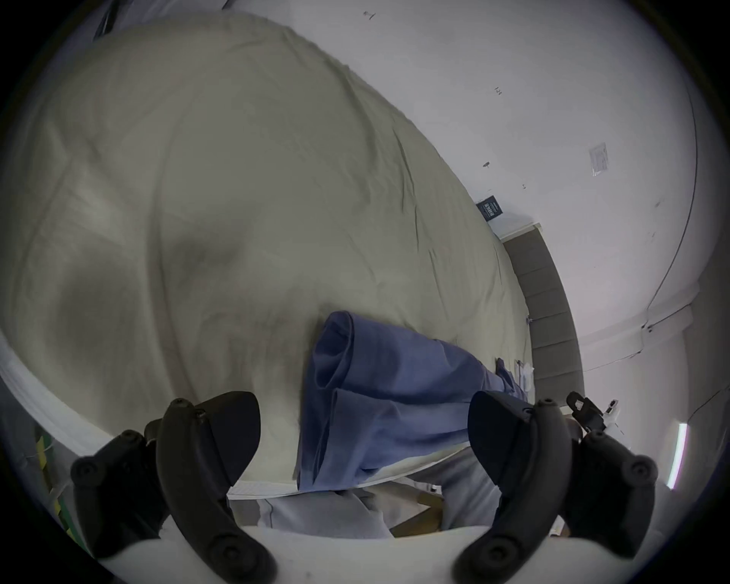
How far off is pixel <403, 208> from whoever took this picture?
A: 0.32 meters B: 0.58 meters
A: 0.32 meters
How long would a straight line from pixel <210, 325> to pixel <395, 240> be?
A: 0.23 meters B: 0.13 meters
A: 0.23 meters
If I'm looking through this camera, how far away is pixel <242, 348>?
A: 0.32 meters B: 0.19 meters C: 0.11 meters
C: 0.11 meters
